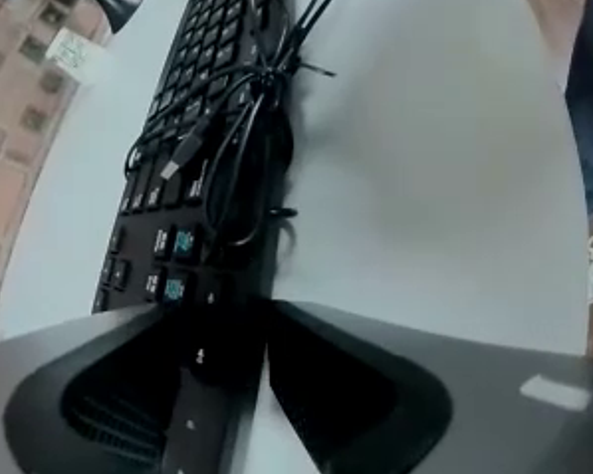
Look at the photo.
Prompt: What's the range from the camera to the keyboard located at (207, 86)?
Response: 132 millimetres

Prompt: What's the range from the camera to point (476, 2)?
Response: 100 millimetres

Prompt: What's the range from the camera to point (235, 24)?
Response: 131 millimetres

